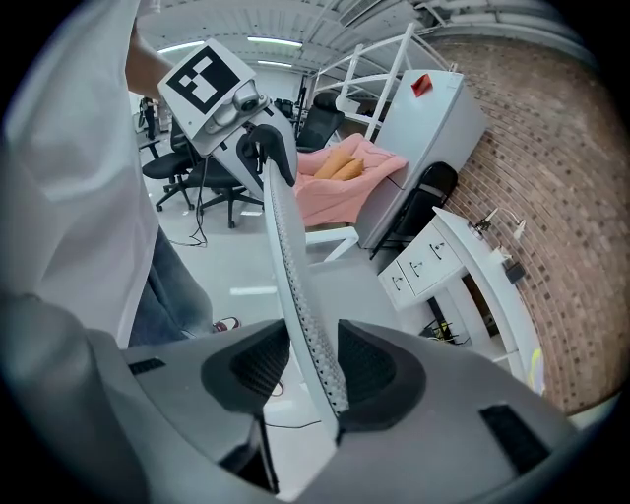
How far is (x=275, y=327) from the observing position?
9.5 cm

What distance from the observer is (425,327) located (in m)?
0.981

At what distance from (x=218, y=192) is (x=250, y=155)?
568 millimetres

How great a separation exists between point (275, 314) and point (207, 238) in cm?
82.0

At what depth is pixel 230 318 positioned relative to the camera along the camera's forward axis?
0.727 metres

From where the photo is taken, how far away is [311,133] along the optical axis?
52.32 inches

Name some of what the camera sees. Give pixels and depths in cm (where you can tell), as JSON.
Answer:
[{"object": "small red label", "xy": [420, 85]}, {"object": "tall white cabinet", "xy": [434, 138], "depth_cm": 61.5}]

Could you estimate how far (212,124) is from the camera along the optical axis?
0.374 ft

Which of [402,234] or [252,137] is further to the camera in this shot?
[402,234]

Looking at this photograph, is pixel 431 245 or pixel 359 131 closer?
pixel 431 245

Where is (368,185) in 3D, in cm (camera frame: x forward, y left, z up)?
(88.6, -34.2, 40.0)

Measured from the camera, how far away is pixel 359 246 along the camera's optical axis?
4.665ft

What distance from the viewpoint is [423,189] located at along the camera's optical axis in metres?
0.883

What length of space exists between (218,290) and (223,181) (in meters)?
0.751

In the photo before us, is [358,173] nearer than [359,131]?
Yes

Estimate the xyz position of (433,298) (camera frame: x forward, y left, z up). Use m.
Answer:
(1.121, -1.088, -0.470)

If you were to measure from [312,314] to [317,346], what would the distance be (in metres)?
0.021

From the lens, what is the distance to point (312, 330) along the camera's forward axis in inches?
3.65
